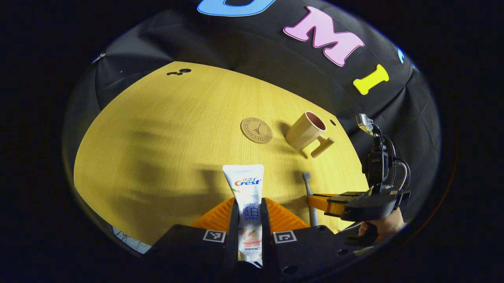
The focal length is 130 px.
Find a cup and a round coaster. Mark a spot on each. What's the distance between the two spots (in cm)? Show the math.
Cup: pixel (307, 130), depth ~ 28.4 cm
Round coaster: pixel (256, 130), depth ~ 31.1 cm
Difference across the image ~ 12.3 cm
Depth difference = 31.1 - 28.4 = 2.7 cm
Total distance = sqrt(difference across the image**2 + depth difference**2) = sqrt(12.3**2 + 2.7**2) = 12.6 cm
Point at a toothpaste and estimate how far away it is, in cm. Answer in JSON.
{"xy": [244, 175], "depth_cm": 11.1}
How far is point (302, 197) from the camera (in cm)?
24.6
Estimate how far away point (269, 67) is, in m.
0.471
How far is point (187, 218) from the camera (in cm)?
14.1
